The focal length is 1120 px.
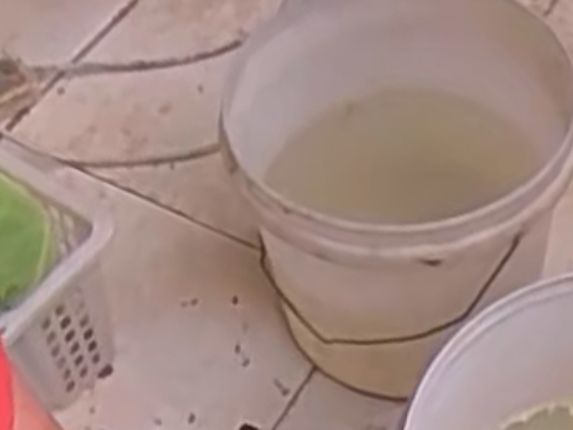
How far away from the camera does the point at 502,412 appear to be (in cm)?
69.0

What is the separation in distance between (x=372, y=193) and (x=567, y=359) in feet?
0.776

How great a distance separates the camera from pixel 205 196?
0.985 m

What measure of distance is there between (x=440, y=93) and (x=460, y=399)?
0.938 feet

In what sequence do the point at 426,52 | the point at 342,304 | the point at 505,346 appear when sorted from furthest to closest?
the point at 426,52 > the point at 342,304 > the point at 505,346

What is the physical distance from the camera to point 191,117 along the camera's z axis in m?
1.051

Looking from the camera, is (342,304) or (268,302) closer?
(342,304)

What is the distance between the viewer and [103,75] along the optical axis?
107.9cm

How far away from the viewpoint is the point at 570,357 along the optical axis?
0.664m

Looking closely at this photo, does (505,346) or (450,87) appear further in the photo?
(450,87)

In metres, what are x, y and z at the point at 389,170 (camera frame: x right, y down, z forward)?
(0.078, -0.034, 0.852)

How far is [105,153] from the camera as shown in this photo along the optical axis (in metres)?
1.038

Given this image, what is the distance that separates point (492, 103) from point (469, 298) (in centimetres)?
17.3

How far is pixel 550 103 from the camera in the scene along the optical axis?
770 mm

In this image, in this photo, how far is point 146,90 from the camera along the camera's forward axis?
1.072m

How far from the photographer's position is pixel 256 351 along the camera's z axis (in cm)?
90.7

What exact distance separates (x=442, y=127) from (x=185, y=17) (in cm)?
38.4

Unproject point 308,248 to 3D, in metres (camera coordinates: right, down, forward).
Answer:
(0.014, 0.021, 0.705)

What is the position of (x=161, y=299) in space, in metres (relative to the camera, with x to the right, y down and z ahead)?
(-0.101, 0.069, 0.942)

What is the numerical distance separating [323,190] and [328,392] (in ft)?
0.526

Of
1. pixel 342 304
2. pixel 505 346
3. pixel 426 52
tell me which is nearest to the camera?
pixel 505 346

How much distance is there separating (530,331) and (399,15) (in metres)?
0.290
